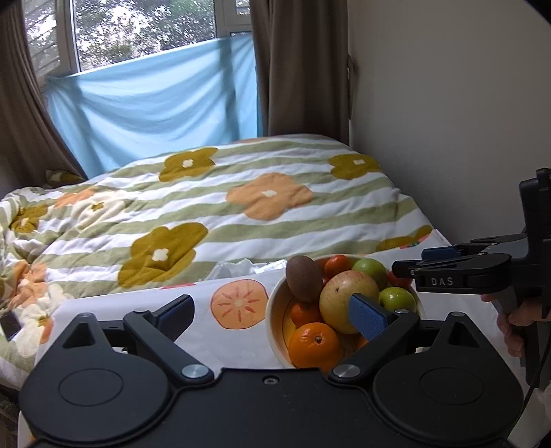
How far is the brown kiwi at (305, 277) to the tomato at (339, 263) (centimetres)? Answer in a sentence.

The segment joining the brown kiwi at (305, 277) and the tomato at (339, 263) has a length of 6.0 centimetres.

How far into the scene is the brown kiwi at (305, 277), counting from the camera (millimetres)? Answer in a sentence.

In this image, the depth of the brown kiwi at (305, 277) is roughly 303 millimetres.

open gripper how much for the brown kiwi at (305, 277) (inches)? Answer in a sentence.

The real width of the brown kiwi at (305, 277) is roughly 1.7 inches.

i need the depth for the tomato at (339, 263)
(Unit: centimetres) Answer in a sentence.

In camera coordinates, the tomato at (339, 263) has a depth of 33.2 centimetres.

